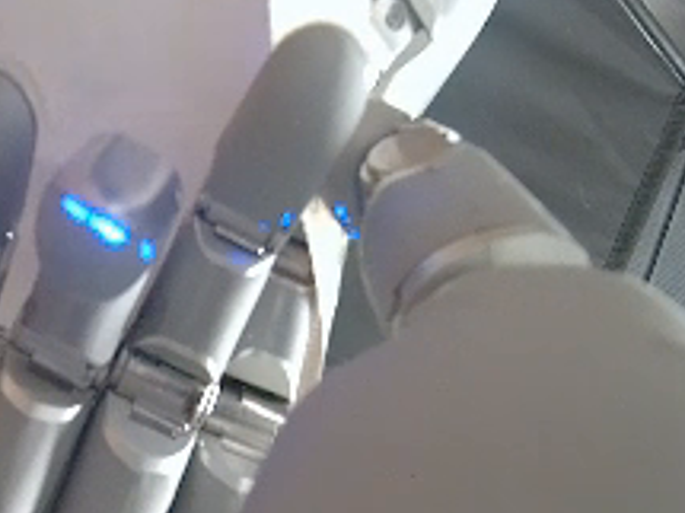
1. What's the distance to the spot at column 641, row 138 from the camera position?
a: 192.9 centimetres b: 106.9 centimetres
b
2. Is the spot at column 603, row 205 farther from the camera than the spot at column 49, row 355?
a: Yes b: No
a
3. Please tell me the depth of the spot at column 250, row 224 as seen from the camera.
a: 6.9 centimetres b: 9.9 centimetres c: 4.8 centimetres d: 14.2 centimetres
b
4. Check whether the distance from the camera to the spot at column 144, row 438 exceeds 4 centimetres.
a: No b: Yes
b
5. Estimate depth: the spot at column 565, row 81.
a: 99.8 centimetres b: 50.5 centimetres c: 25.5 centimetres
a
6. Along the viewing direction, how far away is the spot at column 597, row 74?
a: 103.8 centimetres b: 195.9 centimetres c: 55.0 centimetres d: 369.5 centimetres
a
